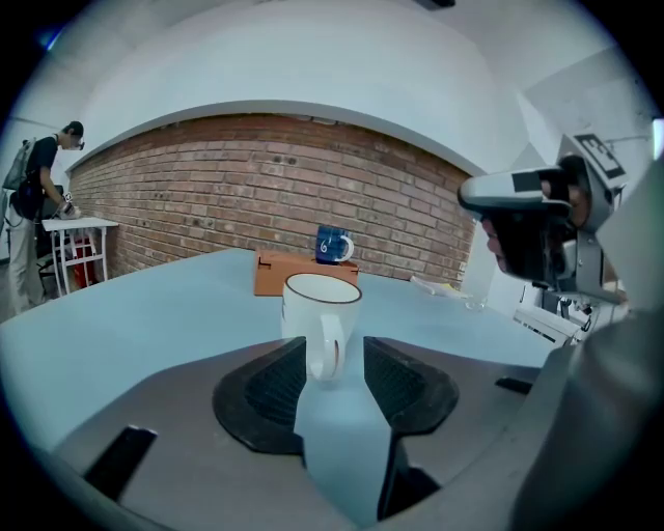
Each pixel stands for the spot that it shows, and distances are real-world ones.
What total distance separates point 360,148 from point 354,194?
0.228 m

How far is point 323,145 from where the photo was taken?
614 millimetres

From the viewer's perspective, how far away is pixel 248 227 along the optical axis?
663 mm

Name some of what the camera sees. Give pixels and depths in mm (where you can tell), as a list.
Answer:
- person (29, 196)
- orange box (301, 267): 315 mm
- blue cup (333, 246): 354 mm

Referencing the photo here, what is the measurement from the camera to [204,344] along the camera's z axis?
5.41 inches

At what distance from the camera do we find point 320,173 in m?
0.639

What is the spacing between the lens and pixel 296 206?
66.1 cm

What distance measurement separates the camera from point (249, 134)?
0.575 m

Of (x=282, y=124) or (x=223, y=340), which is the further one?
(x=282, y=124)

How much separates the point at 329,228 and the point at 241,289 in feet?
0.758

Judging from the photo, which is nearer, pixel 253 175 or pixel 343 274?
pixel 343 274

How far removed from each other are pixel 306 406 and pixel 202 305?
219 millimetres

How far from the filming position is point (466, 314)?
1.312 ft

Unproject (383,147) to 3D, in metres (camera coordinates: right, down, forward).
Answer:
(0.236, -0.559, 0.628)

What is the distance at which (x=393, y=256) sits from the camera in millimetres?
728

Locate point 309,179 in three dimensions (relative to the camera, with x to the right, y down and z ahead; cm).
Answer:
(-10.7, -37.8, 64.2)

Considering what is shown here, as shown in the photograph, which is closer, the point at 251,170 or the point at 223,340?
the point at 223,340

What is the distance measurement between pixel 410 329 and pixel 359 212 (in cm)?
54.7
